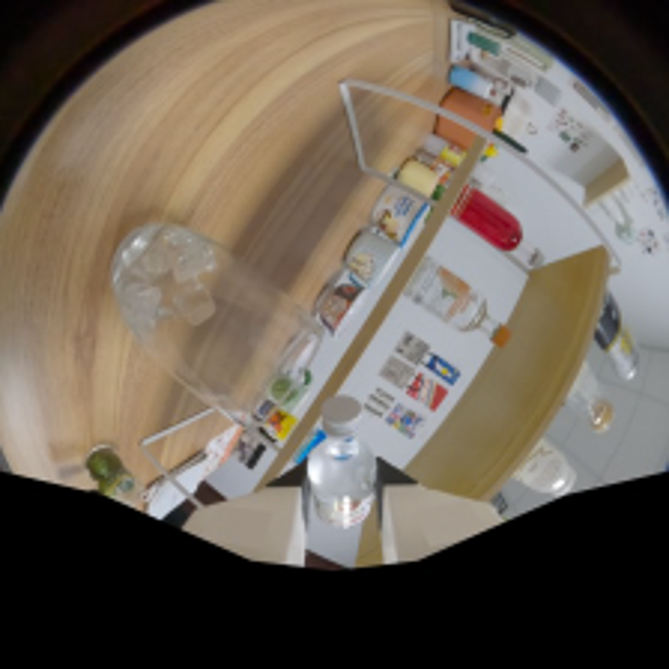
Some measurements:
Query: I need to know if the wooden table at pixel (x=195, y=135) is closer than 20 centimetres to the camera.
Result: yes
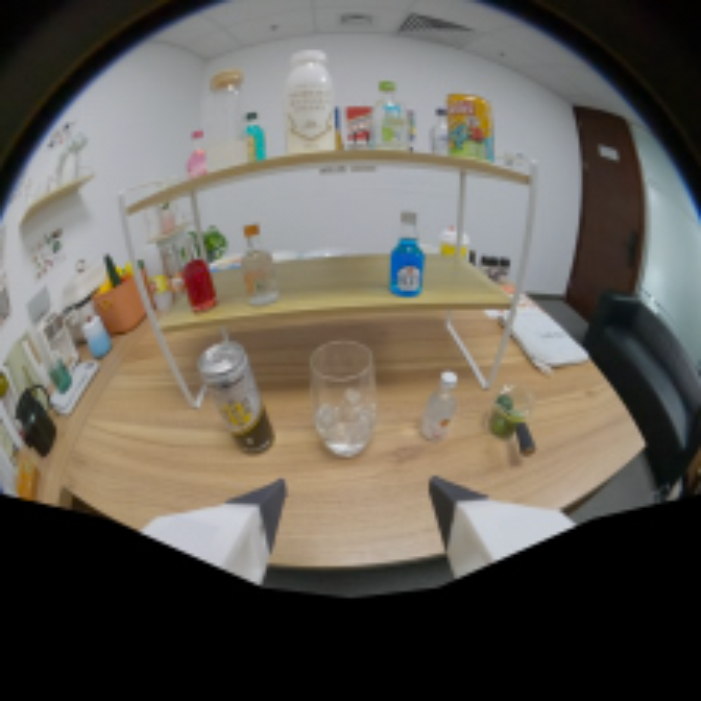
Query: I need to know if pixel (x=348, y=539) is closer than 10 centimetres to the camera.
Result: no
